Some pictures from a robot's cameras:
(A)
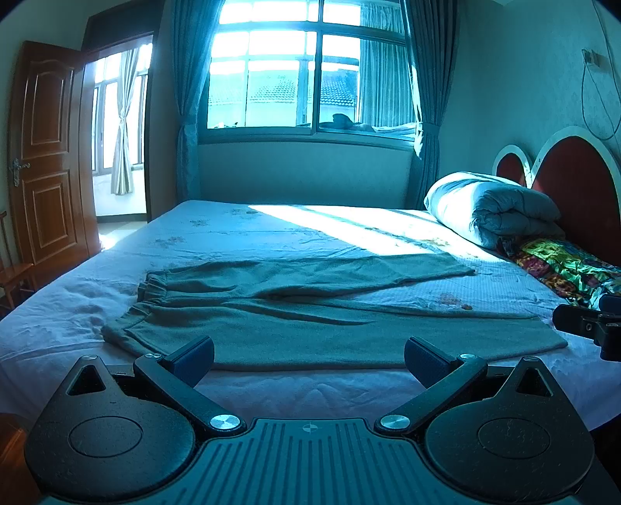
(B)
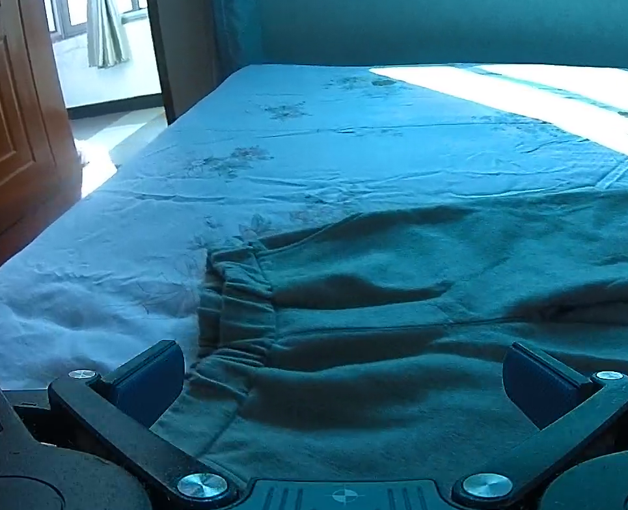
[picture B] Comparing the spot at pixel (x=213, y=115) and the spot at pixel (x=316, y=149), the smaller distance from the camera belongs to the spot at pixel (x=316, y=149).
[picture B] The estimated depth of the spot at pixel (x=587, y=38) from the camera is 1.49 meters.
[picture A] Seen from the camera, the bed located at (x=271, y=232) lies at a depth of 1.02 meters.
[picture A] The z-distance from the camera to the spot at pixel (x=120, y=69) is 2.54 meters.
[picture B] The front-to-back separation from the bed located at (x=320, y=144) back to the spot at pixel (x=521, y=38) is 0.76 meters.
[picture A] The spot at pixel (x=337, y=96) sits 2.02 meters from the camera.
